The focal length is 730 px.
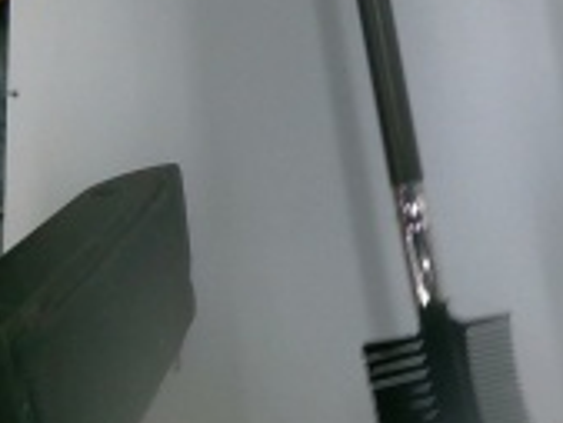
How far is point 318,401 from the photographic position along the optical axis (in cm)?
18.4

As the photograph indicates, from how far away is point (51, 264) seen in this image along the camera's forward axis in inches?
3.08

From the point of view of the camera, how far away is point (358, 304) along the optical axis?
18.3cm

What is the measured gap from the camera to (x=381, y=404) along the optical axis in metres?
0.121

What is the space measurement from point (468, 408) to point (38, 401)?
7.1 centimetres

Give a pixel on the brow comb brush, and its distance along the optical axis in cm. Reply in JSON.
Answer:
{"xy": [448, 394], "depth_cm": 11.8}

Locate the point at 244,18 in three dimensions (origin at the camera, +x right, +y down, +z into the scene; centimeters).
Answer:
(-0.9, -5.2, 19.8)

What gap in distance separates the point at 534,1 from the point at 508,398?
4.25 inches

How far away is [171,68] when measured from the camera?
7.94 inches

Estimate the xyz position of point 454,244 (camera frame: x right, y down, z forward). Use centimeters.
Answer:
(4.3, 0.8, 17.7)

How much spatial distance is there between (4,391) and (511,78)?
5.66 inches

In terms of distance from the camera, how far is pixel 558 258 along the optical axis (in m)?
0.170

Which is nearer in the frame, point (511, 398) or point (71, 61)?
point (511, 398)

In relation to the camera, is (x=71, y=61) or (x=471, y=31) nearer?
(x=471, y=31)

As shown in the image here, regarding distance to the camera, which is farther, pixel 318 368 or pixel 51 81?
pixel 51 81

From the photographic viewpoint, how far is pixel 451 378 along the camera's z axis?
0.118 meters

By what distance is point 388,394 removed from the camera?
0.121 m
